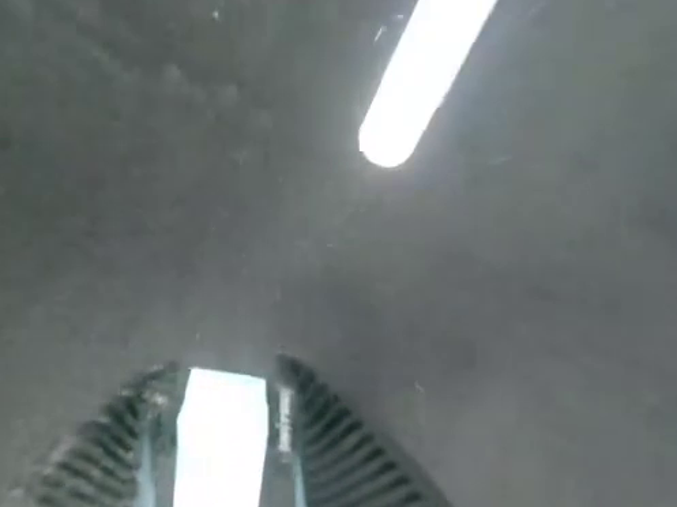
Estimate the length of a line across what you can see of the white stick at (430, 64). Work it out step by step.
True size ≈ 1.5 cm
Edge pixels: (396, 46), (455, 78)
Size in pixels = sqrt((455 - 396)^2 + (78 - 46)^2) = 67 px
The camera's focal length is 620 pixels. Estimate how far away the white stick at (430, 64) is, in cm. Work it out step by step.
Distance from the camera = focal length * true size / size in pixels = 620 * 1.5 / 67 = 13.9 cm
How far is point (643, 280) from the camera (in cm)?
16.0
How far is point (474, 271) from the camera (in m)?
0.158
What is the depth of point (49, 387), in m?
0.168
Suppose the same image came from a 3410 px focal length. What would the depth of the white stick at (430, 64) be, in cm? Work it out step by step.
Distance from the camera = focal length * true size / size in pixels = 3410 * 1.5 / 67 = 76.3 cm
